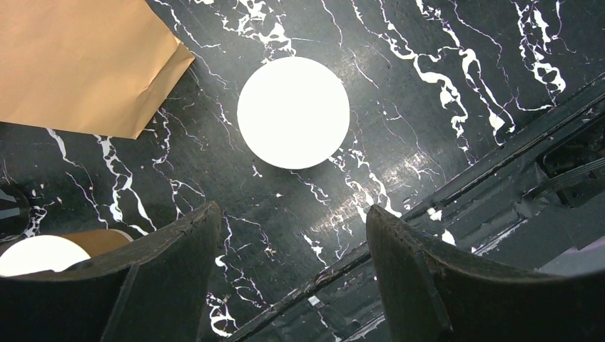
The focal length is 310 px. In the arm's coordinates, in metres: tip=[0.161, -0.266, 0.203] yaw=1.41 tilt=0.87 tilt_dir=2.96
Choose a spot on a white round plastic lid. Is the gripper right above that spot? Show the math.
White round plastic lid: pixel (292, 105)
Where the gripper would land: (290, 189)
Error right in the image: about 0.002 m
Error up in the image: about 0.071 m
Image right, in the arm's axes = (cos(yaw), sin(yaw)) = (cos(1.41), sin(1.41)) = (0.160, 0.987)
Image up, in the arm's axes = (-sin(yaw), cos(yaw)) = (-0.987, 0.160)
Move = error right * image right + error up * image up = 0.002 * (0.160, 0.987) + 0.071 * (-0.987, 0.160) = (-0.070, 0.013) m
New position = tip + move = (0.161, -0.266) + (-0.070, 0.013) = (0.091, -0.253) m
Length of the move = sqrt((-0.070)^2 + 0.013^2) = 0.071 m
Lined up (within 0.02 m)? 0.071 >= 0.02, so no
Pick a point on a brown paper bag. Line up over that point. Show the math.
Brown paper bag: pixel (95, 60)
Where the gripper would land: (290, 189)
Error right in the image: about -0.137 m
Error up in the image: about 0.097 m
Image right, in the arm's axes = (cos(yaw), sin(yaw)) = (cos(1.41), sin(1.41)) = (0.160, 0.987)
Image up, in the arm's axes = (-sin(yaw), cos(yaw)) = (-0.987, 0.160)
Move = error right * image right + error up * image up = -0.137 * (0.160, 0.987) + 0.097 * (-0.987, 0.160) = (-0.118, -0.120) m
New position = tip + move = (0.161, -0.266) + (-0.118, -0.120) = (0.043, -0.386) m
Length of the move = sqrt((-0.118)^2 + (-0.120)^2) = 0.168 m
Lined up already (within 0.02 m)? 0.168 >= 0.02, so no
